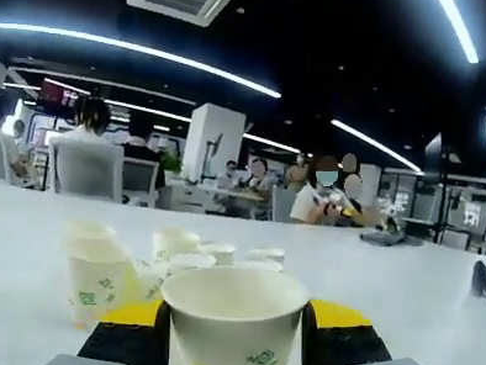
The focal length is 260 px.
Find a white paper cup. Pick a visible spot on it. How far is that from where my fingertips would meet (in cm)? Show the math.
Where the fingertips would meet: pixel (236, 285), depth ≈ 12.4 cm
White paper cup: pixel (223, 252), depth ≈ 32.9 cm
Forward = object depth − fingertip depth = 32.9 − 12.4 = 20.5 cm
Right of the fingertips ≈ -2.0 cm
Down from the fingertips ≈ 3.7 cm
Distance = √(forward² + right² + down²) = √(20.5² + (-2.0)² + 3.7²) = 20.9 cm
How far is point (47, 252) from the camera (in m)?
0.341
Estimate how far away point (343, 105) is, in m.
4.210
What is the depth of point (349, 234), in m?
1.275
